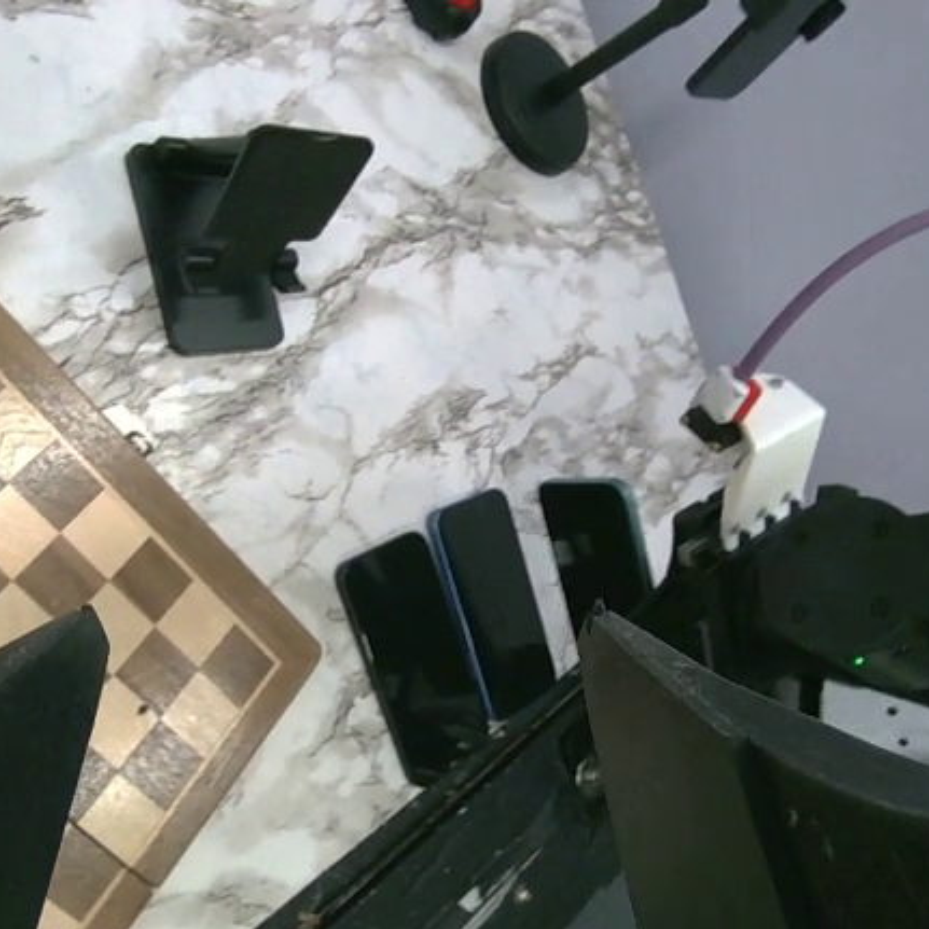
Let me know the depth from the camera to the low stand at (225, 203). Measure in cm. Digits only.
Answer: 38.6
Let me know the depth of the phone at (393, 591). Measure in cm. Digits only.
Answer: 51.0
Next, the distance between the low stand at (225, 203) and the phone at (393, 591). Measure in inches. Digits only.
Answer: 9.4
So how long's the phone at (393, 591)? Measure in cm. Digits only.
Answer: 14.2
